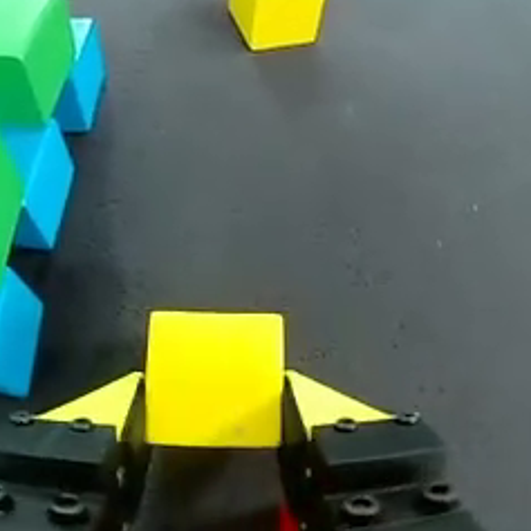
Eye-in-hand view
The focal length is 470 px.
[request] Would you mind estimating how wide the yellow cube seen at 213,364 is in millimetres?
[reply] Around 31 millimeters.
[request] In the actual world, the green cube seen at 3,54 is how far from the yellow cube seen at 213,364 in millimetres?
[reply] Around 89 millimeters.
[request] camera to the green cube seen at 3,54 distance pls
Give it in millimetres.
[reply] Around 103 millimeters.
